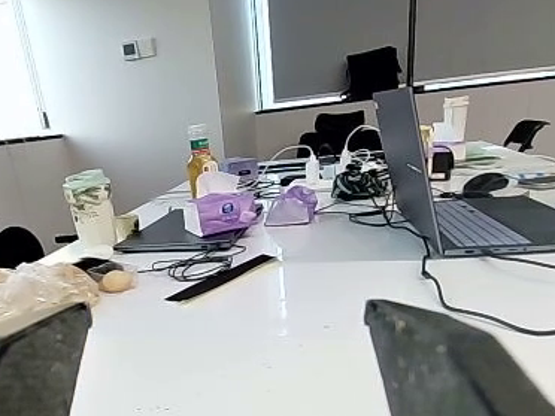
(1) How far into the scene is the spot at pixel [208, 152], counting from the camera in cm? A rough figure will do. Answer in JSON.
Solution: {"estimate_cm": 99}
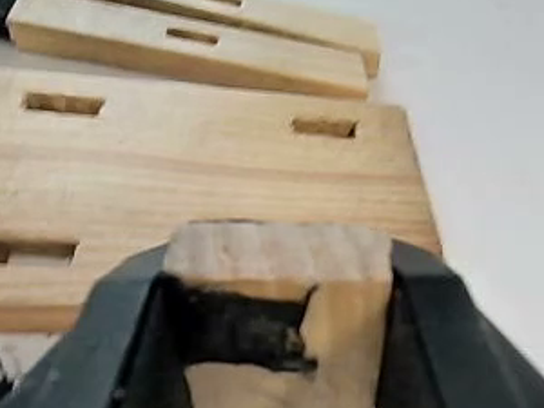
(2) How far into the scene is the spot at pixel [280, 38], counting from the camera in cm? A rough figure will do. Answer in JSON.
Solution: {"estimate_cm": 33}
